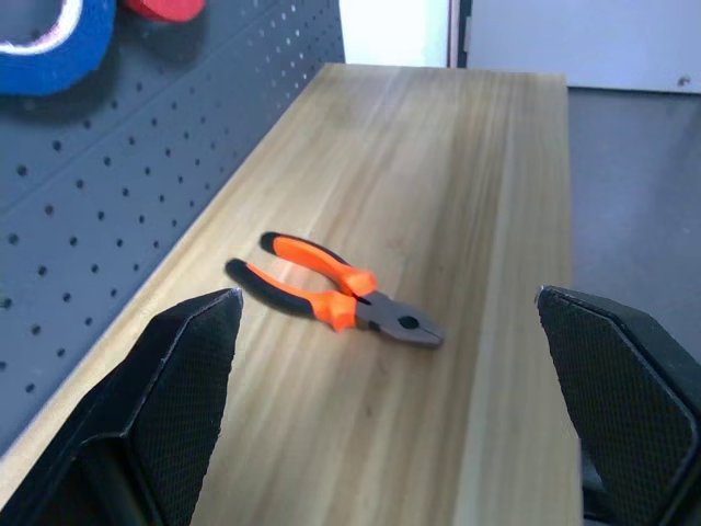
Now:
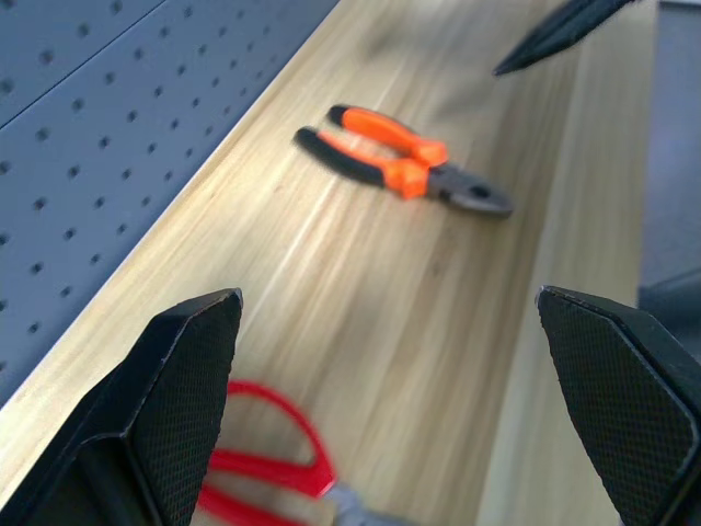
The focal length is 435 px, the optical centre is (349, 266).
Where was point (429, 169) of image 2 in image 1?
[357, 300]
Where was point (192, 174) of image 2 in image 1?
[118, 314]
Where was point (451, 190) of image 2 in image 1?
[380, 322]
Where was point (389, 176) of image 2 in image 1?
[317, 310]
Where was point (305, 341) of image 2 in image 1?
[227, 510]
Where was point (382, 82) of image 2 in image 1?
[315, 204]
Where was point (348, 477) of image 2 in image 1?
out of view
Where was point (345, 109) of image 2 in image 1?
[276, 236]
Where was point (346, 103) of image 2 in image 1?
[276, 230]
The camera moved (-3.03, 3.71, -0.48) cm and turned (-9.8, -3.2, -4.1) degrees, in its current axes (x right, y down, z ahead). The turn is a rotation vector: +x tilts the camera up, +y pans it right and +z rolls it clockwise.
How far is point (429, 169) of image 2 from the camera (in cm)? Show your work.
Same point in image 1: (357, 300)
Lens distortion: small
With the camera's turn undone = (357, 300) rotated by (9.8, 3.2, 4.1) degrees = (382, 227)
Disparity in y = 227 - 169 = 58 px
Pixels from centre = 227 - 266 = -39 px
Depth = (focal length * move down - pixels from centre * move ahead) / disparity = (435 * 3.71 - (-39) * (-0.48)) / 58 = (1613.85 - 18.72) / 58 = 1595.13 / 58 = 27.5 cm
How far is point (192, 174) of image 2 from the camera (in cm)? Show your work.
Same point in image 1: (118, 314)
Lens distortion: small
With the camera's turn undone = (118, 314) rotated by (9.8, 3.2, 4.1) degrees = (148, 224)
Disparity in y = 224 - 174 = 50 px
Pixels from centre = 224 - 266 = -42 px
Depth = (focal length * move down - pixels from centre * move ahead) / disparity = (435 * 3.71 - (-42) * (-0.48)) / 50 = (1613.85 - 20.16) / 50 = 1593.69 / 50 = 31.9 cm
